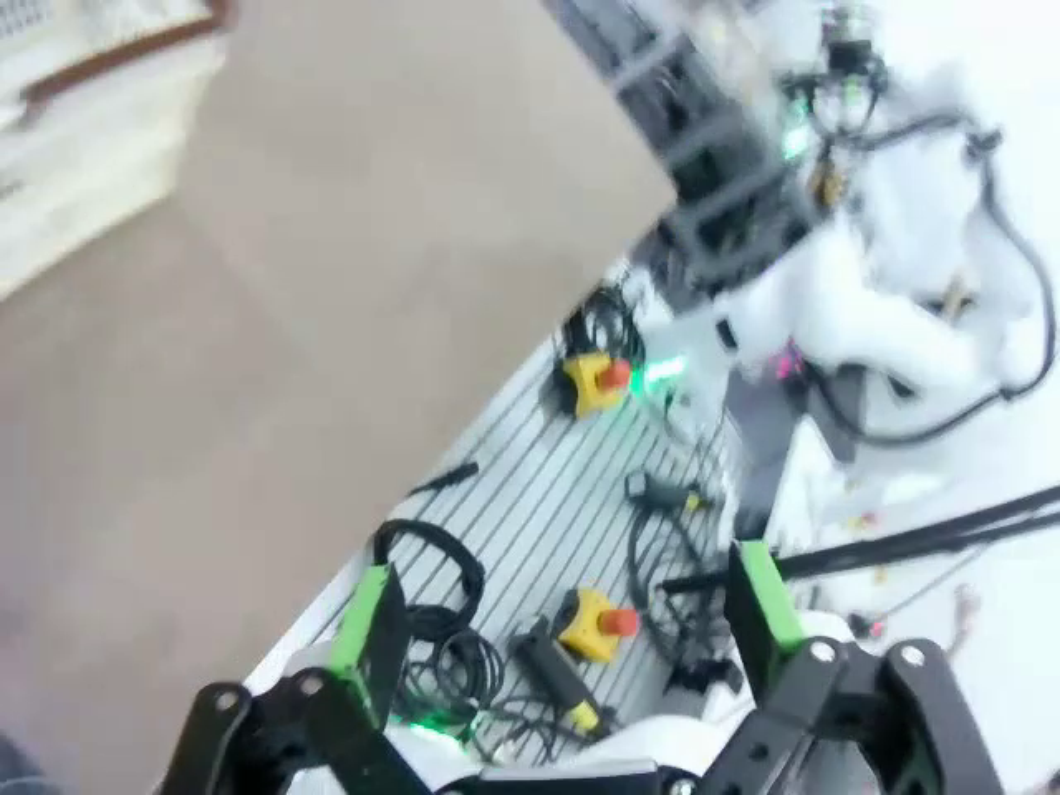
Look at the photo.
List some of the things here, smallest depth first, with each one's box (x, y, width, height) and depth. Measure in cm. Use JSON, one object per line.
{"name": "coiled black cable", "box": [373, 518, 112, 126], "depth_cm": 62.9}
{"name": "coiled black cable", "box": [398, 628, 107, 99], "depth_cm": 63.1}
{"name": "black cable connector", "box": [407, 460, 73, 37], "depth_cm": 72.4}
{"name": "coiled black cable", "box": [626, 507, 80, 157], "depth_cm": 89.7}
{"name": "coiled black cable", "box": [563, 285, 83, 83], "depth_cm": 100.0}

